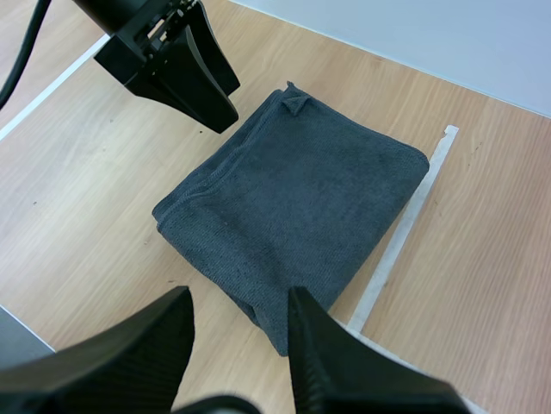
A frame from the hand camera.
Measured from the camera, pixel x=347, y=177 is 321 mm away.
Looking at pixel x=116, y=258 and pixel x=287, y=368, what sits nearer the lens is pixel x=287, y=368.
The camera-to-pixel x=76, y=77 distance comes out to 418 mm.
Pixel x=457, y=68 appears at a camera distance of 361 mm.
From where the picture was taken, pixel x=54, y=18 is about 465 mm away.
